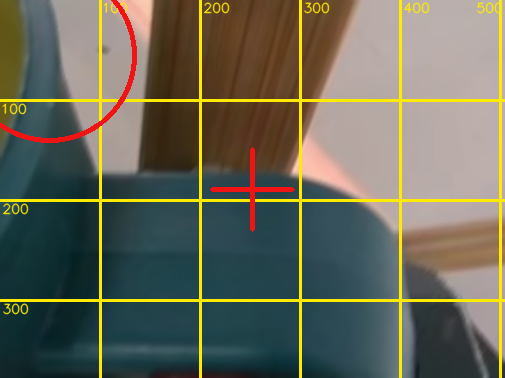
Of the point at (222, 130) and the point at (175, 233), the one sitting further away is the point at (222, 130).
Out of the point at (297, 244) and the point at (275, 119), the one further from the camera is the point at (275, 119).
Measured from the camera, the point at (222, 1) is 10cm away.
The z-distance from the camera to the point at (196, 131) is 11cm.
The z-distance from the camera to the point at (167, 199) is 6cm.
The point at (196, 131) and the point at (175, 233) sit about 5cm from each other.
